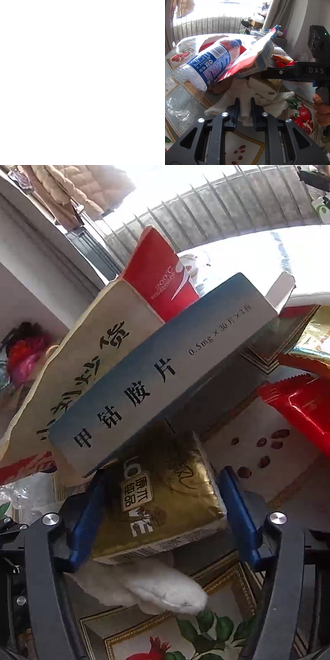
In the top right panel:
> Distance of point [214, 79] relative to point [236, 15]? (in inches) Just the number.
96.1
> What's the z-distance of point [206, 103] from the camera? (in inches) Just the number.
5.1
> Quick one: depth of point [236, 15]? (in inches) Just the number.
64.6
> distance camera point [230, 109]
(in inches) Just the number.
3.6
